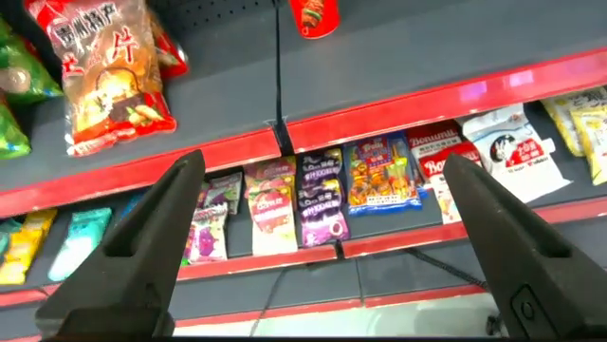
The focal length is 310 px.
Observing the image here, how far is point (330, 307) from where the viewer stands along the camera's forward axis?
1057mm

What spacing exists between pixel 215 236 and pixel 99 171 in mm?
413

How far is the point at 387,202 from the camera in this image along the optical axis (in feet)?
2.309

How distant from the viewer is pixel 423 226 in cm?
68.3

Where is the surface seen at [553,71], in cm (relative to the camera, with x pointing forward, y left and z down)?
(33.0, -26.9, -11.1)

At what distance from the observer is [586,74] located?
0.330 meters

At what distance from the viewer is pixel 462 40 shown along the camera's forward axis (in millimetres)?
378

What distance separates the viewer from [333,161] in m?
0.815

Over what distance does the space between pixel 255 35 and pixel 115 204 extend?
730 millimetres

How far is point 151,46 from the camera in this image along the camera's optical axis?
1.536 ft

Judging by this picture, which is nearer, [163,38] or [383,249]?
[163,38]

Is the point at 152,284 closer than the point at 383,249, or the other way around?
the point at 152,284

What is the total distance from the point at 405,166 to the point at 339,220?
0.204m

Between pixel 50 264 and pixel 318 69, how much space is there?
994 mm

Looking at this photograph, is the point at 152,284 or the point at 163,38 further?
the point at 163,38

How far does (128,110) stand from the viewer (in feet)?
1.411

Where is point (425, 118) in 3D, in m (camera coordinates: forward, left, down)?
(0.362, -0.144, -0.067)

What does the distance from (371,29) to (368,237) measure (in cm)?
43.9

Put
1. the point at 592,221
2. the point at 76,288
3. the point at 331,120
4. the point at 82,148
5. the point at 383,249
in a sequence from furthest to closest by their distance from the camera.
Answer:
the point at 592,221
the point at 383,249
the point at 82,148
the point at 331,120
the point at 76,288

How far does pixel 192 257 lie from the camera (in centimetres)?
82.2

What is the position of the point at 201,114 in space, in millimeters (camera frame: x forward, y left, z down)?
(445, 144, -88)

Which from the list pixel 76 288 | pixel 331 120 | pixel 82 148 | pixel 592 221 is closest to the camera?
pixel 76 288

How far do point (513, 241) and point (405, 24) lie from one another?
0.421 m
